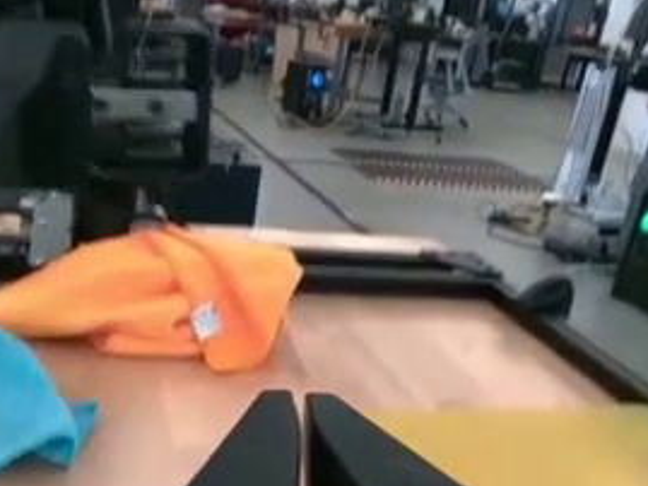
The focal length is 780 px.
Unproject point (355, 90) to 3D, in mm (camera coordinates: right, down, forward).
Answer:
(185, -1041, 5547)

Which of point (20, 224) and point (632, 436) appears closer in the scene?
point (632, 436)

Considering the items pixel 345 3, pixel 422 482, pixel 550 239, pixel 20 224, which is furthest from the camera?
pixel 345 3

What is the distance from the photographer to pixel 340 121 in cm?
549.1

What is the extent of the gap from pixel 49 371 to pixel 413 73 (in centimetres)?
527.0

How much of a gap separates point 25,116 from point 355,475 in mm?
212

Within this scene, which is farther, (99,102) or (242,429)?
(99,102)

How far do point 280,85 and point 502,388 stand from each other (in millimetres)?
5070

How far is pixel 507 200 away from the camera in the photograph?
14.216ft

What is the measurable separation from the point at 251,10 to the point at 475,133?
5.884 feet

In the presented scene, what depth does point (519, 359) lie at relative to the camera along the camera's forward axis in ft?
2.087

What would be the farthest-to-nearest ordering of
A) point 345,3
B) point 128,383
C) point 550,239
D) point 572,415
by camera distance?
point 345,3
point 550,239
point 128,383
point 572,415

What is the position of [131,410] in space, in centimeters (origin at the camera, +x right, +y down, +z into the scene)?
(-11.9, 10.3, 46.1)

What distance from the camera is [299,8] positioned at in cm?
530.8

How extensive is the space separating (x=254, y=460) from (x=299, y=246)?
694 mm

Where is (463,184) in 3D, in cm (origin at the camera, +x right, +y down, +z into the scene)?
(75.4, -32.0, 456.5)

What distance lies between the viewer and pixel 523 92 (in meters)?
5.811

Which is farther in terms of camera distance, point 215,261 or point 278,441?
point 215,261

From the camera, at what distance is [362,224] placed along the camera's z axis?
11.591 ft

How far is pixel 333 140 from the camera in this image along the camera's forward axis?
16.864 feet

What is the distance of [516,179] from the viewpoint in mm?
4803

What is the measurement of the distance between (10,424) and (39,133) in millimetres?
207

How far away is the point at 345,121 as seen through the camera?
550.2 cm
